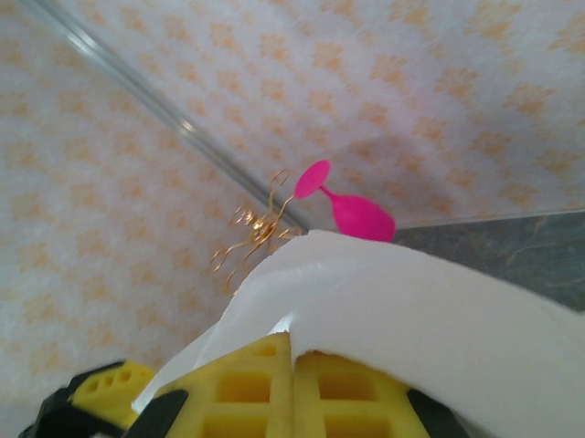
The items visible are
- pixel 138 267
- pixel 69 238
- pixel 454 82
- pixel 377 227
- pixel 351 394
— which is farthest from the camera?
pixel 138 267

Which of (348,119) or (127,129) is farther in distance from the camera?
(127,129)

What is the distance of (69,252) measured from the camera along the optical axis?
683mm

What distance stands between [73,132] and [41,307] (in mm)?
338

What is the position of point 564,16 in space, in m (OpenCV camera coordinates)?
(0.286, -0.213, 0.378)

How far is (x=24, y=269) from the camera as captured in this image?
635 millimetres

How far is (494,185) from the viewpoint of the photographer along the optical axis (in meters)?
0.618

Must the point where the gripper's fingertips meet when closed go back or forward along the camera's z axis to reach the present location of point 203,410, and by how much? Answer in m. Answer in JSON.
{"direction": "back", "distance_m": 0.035}

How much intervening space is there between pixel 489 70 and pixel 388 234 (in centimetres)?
27.6

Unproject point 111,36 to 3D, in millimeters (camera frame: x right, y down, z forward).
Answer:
(-365, -355, 701)

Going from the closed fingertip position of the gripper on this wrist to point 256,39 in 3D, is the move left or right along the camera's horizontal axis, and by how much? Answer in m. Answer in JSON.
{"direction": "left", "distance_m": 0.064}

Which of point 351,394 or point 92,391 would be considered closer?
point 351,394

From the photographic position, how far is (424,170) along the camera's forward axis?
66.0cm

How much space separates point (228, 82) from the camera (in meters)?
0.679

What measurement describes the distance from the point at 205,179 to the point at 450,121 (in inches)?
22.43

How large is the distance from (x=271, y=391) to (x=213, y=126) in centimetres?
81.6

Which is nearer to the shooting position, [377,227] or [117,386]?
[117,386]

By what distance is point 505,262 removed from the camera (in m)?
0.591

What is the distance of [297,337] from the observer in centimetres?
8.3

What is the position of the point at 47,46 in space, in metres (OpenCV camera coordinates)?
(-0.483, -0.330, 0.689)

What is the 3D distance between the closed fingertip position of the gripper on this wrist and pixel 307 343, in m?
0.014

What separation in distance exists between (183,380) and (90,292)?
2.461 ft

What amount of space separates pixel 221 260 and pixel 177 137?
12.41 inches

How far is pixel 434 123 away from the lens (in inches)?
22.17

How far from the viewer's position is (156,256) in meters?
0.788

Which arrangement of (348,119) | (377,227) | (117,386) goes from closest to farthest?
1. (117,386)
2. (377,227)
3. (348,119)

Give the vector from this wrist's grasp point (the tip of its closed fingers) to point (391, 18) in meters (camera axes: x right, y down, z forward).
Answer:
(0.122, -0.288, 0.360)
